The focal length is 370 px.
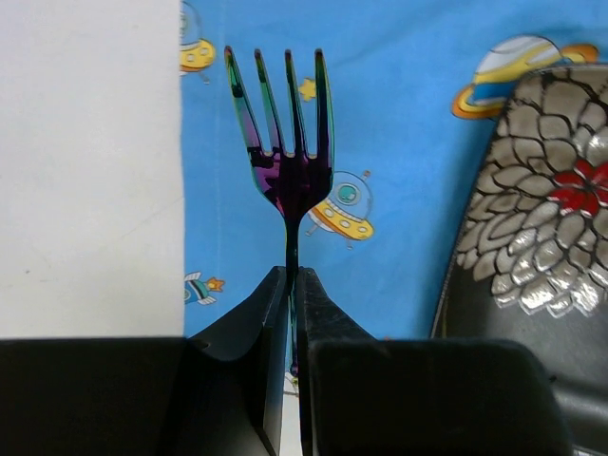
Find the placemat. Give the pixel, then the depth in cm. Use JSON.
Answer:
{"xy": [408, 142], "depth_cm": 19.3}

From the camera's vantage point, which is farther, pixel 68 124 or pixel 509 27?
pixel 68 124

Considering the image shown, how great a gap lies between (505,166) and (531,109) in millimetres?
26

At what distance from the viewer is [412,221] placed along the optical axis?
209 millimetres

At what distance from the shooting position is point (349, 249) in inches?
8.97

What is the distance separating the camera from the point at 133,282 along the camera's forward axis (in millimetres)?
302

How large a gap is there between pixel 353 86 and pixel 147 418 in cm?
18.9

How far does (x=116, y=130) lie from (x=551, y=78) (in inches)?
9.85

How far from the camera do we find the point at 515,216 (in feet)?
0.603

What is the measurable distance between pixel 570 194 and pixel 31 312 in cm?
45.2

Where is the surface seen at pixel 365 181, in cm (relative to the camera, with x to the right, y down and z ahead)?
(3.3, -2.9, 20.8)

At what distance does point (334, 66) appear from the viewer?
0.627 ft

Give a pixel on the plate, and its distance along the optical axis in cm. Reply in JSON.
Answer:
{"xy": [532, 190], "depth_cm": 17.7}

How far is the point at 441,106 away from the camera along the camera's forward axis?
18.2cm

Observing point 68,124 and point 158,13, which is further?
point 68,124

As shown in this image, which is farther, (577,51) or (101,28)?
(101,28)

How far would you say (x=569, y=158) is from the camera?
0.167 m

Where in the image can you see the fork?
[293,179]

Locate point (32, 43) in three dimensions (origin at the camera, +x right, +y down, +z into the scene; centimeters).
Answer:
(-18.4, -12.7, 24.7)

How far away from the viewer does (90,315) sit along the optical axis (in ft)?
1.108
